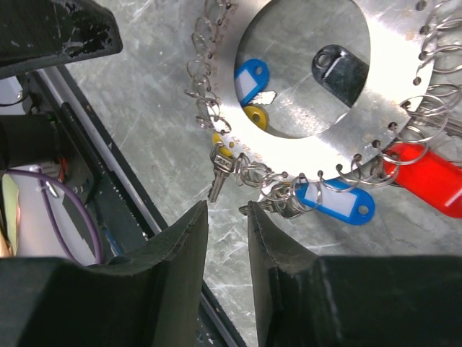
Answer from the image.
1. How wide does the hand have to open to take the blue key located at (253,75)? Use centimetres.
2.8 centimetres.
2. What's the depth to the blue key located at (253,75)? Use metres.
0.190 metres.
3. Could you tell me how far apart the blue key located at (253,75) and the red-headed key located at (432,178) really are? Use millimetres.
121 millimetres.
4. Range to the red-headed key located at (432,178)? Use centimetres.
13.8 centimetres.
